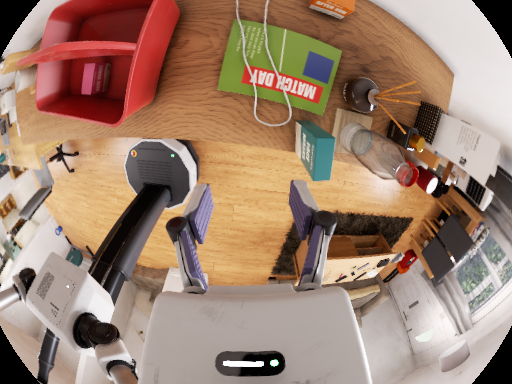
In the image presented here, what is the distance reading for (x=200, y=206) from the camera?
0.374 ft

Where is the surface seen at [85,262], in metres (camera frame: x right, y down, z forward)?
(-3.706, 1.533, 2.248)

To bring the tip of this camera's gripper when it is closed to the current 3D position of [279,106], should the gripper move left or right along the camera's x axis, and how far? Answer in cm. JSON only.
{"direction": "right", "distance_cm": 4.9}

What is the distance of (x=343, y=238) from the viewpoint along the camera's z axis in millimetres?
1669

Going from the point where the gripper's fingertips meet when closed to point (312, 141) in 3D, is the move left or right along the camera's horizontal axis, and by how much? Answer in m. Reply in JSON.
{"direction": "right", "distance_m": 0.086}

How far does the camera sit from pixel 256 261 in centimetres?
200.7

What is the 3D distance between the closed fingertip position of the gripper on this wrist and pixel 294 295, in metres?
0.092

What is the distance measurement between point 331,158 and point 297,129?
0.114 metres

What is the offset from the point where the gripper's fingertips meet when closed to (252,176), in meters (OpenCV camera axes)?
(-0.023, -0.128, 1.221)

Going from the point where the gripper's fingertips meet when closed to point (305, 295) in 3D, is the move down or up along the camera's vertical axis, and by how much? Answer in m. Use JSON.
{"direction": "down", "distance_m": 0.027}

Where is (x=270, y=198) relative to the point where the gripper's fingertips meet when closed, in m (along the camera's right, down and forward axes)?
(0.128, 0.048, 1.342)

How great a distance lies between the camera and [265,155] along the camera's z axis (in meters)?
1.260

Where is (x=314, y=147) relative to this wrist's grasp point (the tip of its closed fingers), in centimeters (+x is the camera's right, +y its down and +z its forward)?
(8.7, -7.0, 9.4)

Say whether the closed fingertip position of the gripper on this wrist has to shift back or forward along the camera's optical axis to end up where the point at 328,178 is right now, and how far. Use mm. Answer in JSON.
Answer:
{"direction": "forward", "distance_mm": 116}

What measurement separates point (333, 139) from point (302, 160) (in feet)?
0.306

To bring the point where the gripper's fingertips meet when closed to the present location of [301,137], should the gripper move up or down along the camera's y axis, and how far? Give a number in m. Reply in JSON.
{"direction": "up", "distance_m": 0.105}

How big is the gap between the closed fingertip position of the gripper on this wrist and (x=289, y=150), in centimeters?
25.2

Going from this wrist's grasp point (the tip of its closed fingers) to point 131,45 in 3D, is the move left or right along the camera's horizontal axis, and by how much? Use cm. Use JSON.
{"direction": "left", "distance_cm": 16.4}

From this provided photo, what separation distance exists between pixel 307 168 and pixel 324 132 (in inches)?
2.64

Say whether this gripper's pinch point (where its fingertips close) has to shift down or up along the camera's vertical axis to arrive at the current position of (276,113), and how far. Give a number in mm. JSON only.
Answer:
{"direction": "up", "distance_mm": 160}
